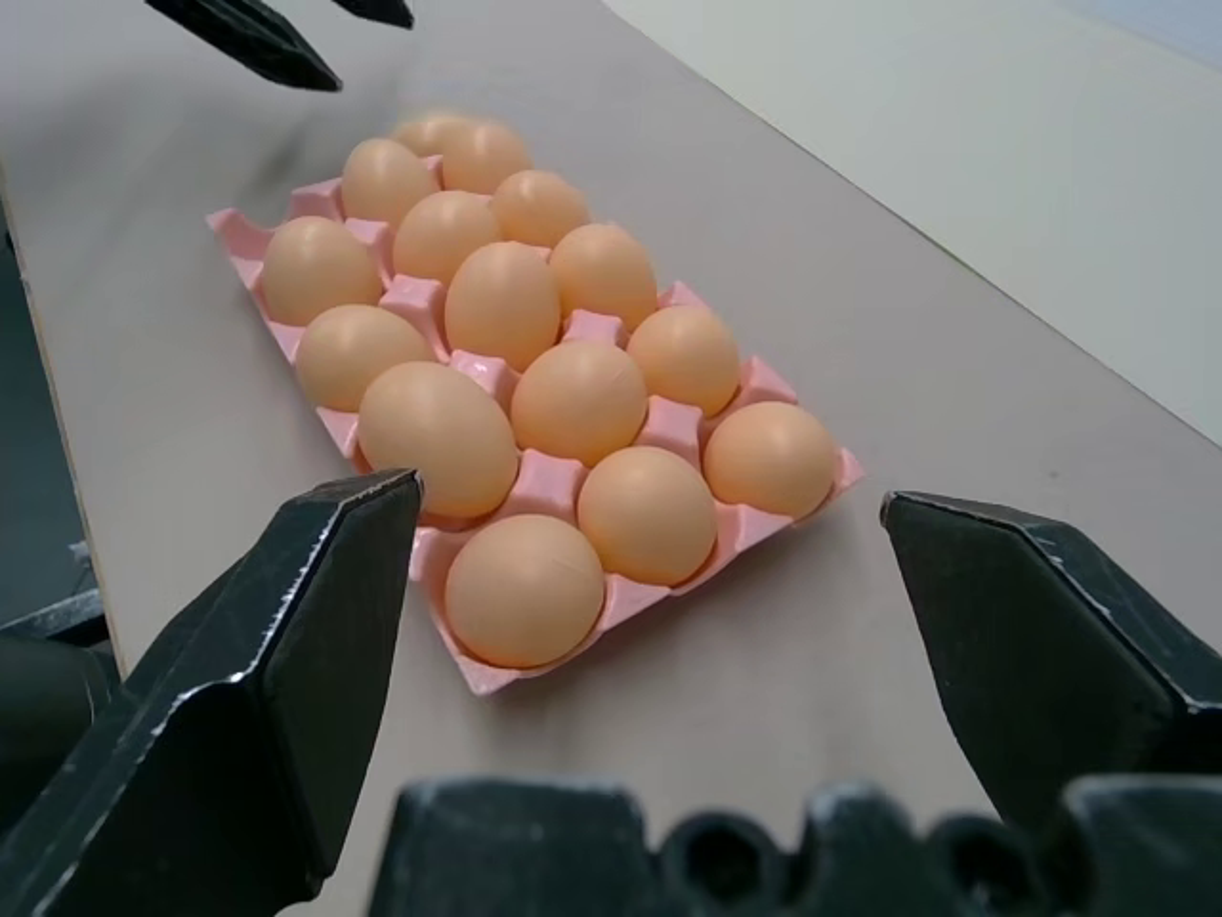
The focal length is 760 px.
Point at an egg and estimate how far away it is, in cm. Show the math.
Location: (524, 583)
Opposite edges: (445, 592), (602, 592)
Size in the image = 602 - 445 = 157 px
Real size: about 4.0 cm
Distance from the camera = focal length * real size / size in the image = 760 * 4.0 / 157 = 19.4 cm
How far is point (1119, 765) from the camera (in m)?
0.061
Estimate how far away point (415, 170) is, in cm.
31.0
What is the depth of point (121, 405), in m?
0.270
